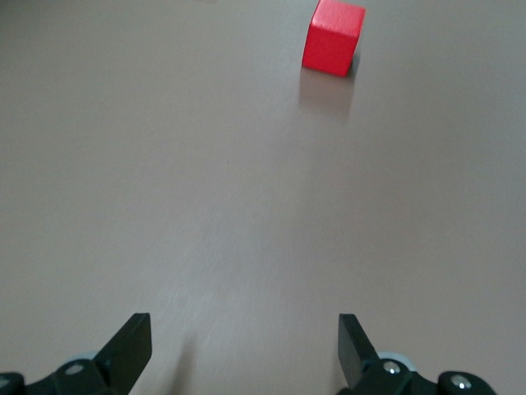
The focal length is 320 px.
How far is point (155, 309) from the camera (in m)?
0.201
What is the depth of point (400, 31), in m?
0.379
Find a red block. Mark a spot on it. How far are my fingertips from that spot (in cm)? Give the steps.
Where the fingertips would meet: pixel (245, 321), depth ≈ 16.4 cm
Red block: pixel (334, 28), depth ≈ 29.2 cm
Ahead = object depth - fingertip depth = 29.2 - 16.4 = 12.8 cm
Right of the fingertips ≈ 7.4 cm
Down from the fingertips ≈ -22.2 cm
Distance = √(ahead² + right² + down²) = √(12.8² + 7.4² + (-22.2)²) = 26.7 cm
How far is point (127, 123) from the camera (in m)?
0.275
